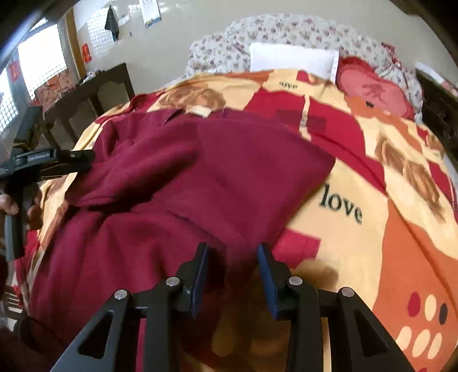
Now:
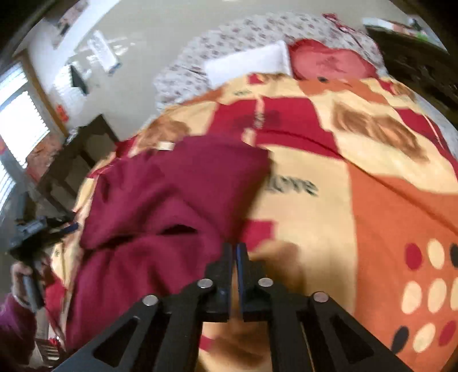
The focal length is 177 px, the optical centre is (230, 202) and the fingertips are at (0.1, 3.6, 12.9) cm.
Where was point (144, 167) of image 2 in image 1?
[165, 127]
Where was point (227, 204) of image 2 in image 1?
[279, 201]
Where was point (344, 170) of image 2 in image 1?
[385, 206]
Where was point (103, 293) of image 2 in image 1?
[84, 264]
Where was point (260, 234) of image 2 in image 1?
[301, 247]
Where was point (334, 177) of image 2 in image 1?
[377, 209]
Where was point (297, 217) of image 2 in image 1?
[340, 239]
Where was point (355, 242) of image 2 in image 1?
[378, 278]
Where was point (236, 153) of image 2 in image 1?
[304, 151]
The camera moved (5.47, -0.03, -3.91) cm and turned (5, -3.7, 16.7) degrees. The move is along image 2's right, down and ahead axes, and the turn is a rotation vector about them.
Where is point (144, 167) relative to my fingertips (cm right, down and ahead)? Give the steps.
Same point in image 1: (165, 127)
Lens distortion: too large to triangulate
Depth ≈ 30.7 cm
Right of the camera ≈ -16.5 cm
Down from the camera ≈ -6.8 cm
Offset = (right, down, depth) − fingertips = (-16.5, -6.8, 30.7) − (0.1, 3.6, 12.9) = (-16.6, -10.4, 17.8) cm
Would the fingertips close on that exact spot? no
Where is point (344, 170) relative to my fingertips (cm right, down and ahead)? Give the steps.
Same point in image 1: (385, 206)
Lens distortion: too large to triangulate
Depth ≈ 18.9 cm
Right of the camera ≈ 14.6 cm
Down from the camera ≈ -4.1 cm
Offset = (right, down, depth) − fingertips = (14.6, -4.1, 18.9) − (0.1, 3.6, 12.9) = (14.5, -7.7, 6.0) cm
Would the fingertips close on that exact spot? no
